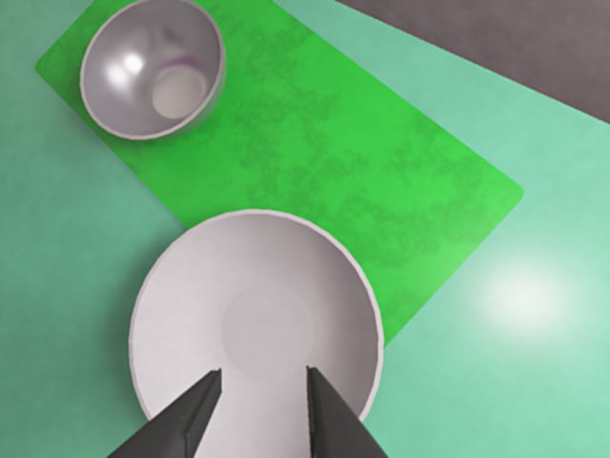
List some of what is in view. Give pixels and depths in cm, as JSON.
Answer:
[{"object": "bowl", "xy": [255, 329], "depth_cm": 28.8}]

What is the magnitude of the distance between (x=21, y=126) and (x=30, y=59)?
7.5 centimetres

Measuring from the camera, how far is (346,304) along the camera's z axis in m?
0.263

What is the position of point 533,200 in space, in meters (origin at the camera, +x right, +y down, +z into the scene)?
(0.175, -0.021, 0.275)

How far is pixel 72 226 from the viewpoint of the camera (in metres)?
0.338

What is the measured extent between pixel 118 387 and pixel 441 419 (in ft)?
0.858

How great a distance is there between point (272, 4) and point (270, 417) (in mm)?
358

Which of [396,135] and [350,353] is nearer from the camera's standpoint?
[350,353]

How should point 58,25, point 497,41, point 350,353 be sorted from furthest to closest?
point 497,41, point 58,25, point 350,353

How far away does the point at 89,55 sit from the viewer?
30.7 centimetres

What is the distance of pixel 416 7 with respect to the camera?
775 millimetres

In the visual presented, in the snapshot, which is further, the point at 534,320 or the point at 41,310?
the point at 41,310

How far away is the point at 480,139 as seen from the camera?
289mm

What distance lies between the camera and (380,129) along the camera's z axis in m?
0.302

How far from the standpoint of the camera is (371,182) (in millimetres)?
296

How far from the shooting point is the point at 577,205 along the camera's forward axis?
10.62 inches

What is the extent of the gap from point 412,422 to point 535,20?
2.369 feet

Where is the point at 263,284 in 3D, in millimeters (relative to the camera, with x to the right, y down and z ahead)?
(-34, 45, 293)
